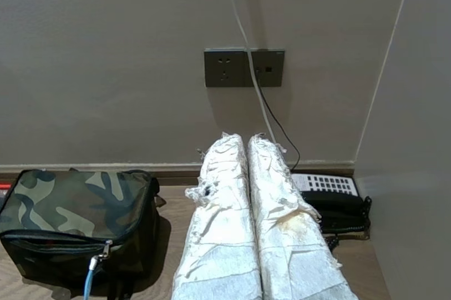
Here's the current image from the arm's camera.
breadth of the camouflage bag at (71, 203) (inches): 14.0
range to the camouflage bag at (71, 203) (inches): 30.4
